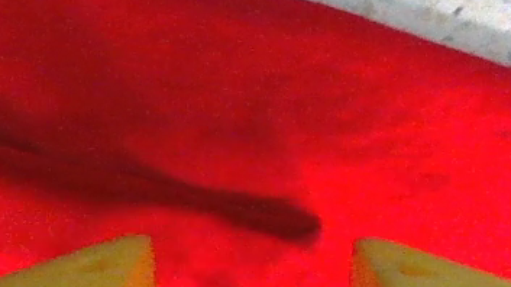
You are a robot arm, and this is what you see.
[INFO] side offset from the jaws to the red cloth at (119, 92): 2.7 centimetres left
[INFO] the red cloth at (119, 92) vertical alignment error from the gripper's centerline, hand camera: 1.4 centimetres up
